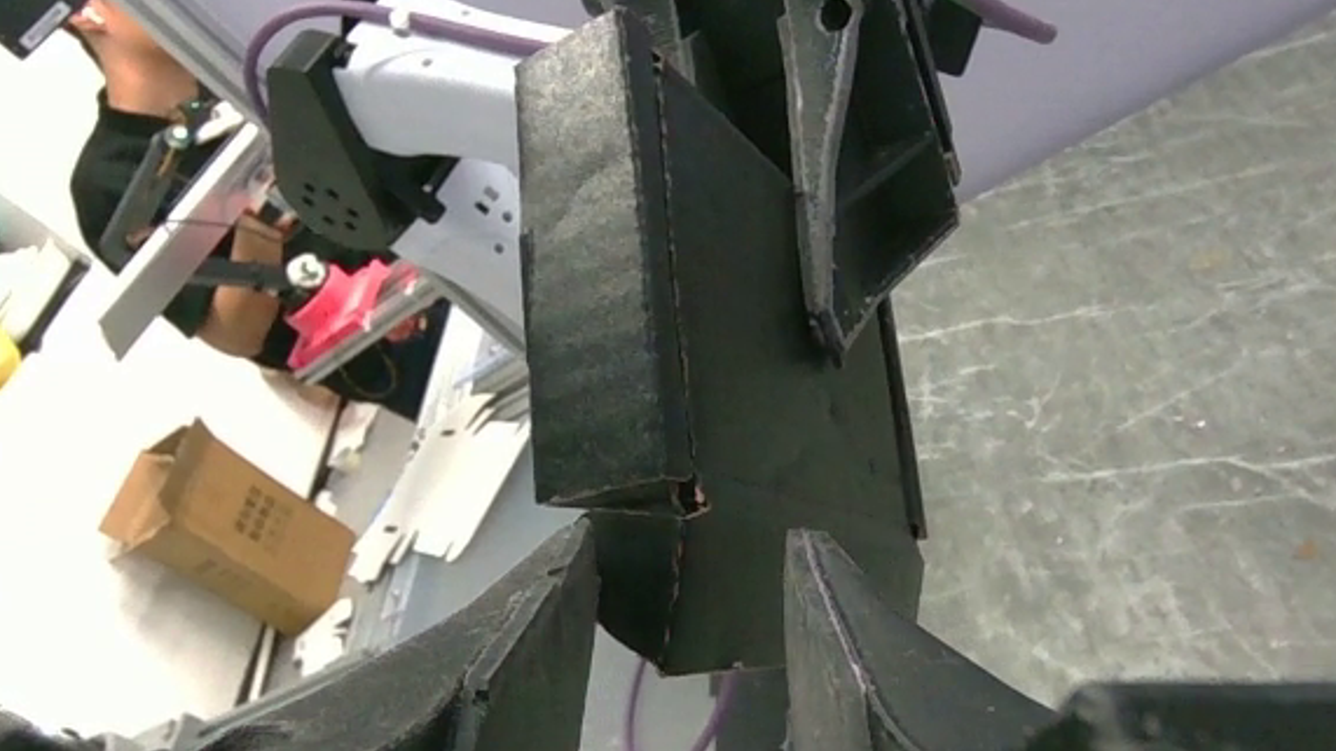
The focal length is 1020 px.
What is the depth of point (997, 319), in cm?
72.8
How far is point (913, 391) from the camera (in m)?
0.734
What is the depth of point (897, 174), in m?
0.264
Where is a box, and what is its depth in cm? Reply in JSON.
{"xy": [200, 515], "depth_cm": 267.2}
